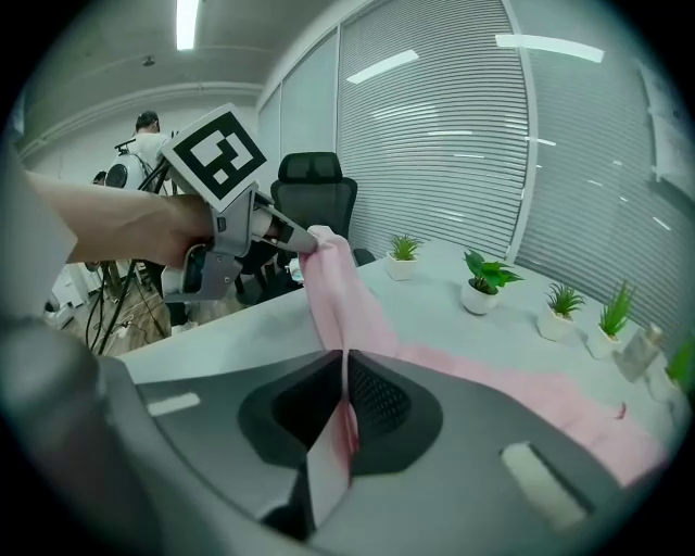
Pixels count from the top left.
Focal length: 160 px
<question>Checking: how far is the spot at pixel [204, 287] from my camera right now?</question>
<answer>approximately 12.1 centimetres</answer>
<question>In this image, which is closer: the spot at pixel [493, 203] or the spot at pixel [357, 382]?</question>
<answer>the spot at pixel [357, 382]</answer>
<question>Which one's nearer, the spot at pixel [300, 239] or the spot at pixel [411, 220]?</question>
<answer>the spot at pixel [300, 239]</answer>
